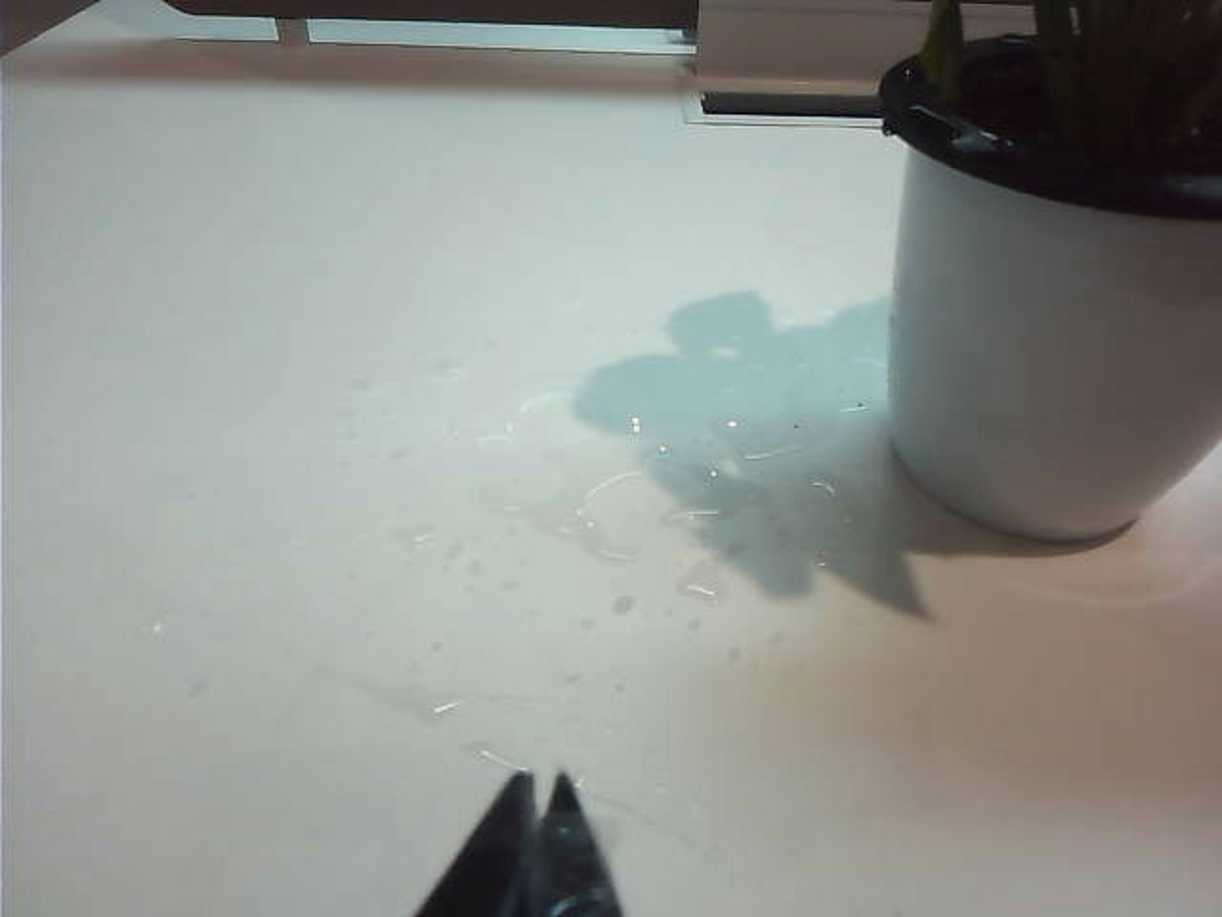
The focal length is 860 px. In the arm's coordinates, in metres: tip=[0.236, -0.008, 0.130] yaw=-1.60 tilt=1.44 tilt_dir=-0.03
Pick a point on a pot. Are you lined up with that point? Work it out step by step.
Pot: pixel (1041, 344)
Spot straight below the gripper: below the picture
Offset right in the picture ≈ 0.119 m
Offset up in the picture ≈ 0.155 m
Picture right, in the arm's axes = (cos(yaw), sin(yaw)) = (cos(-1.60), sin(-1.60)) = (-0.029, -1.000)
Picture up, in the arm's axes = (-sin(yaw), cos(yaw)) = (1.000, -0.029)
Move = offset right × picture right + offset up × picture up = 0.119 × (-0.029, -1.000) + 0.155 × (1.000, -0.029) = (0.152, -0.123) m
Goal = tip + move = (0.236, -0.008) + (0.152, -0.123) = (0.388, -0.131) m
Length of the move = √(0.152² + (-0.123)²) = 0.196 m
Lined up (within 0.02 m)? 0.196 ≥ 0.02, so no
